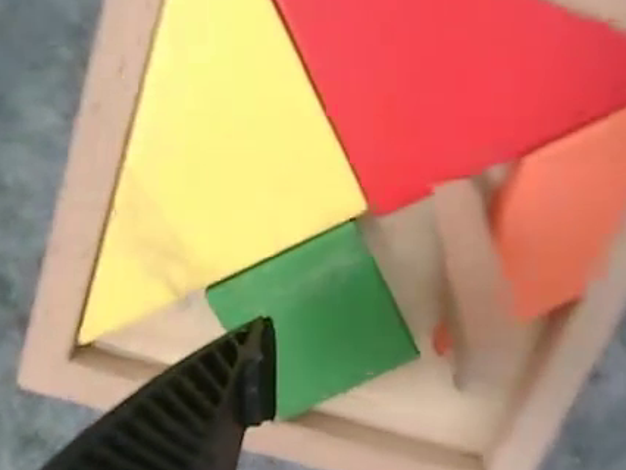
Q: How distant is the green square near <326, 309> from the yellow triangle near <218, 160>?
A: Approximately 0.040m.
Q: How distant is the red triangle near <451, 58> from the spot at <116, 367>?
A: Approximately 0.099m.
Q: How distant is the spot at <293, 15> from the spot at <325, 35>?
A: Approximately 0.007m.
